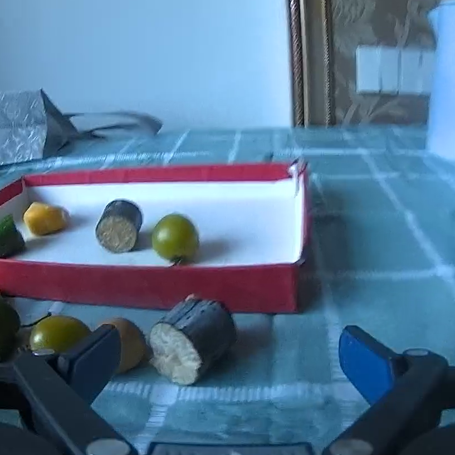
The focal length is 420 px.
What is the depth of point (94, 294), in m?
0.26
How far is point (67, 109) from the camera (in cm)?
85.3
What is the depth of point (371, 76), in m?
0.73
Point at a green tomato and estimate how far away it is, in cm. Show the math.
Location: (175, 235)
Edges: (154, 227), (197, 249)
Size in pixels = sqrt((197 - 154)**2 + (249 - 227)**2) = 48 px
Actual size ~ 3.5 cm
Depth = focal length * actual size / size in pixels = 420 * 3.5 / 48 = 30.6 cm
